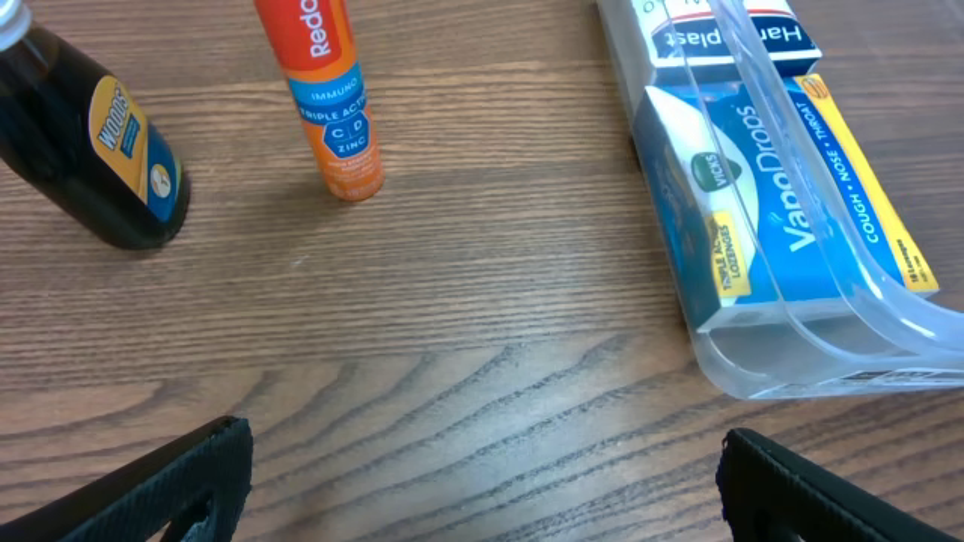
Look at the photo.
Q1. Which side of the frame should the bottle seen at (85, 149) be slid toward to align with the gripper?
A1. Right

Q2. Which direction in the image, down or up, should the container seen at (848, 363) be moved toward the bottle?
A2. Up

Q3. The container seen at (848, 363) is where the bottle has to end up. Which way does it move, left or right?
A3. Right

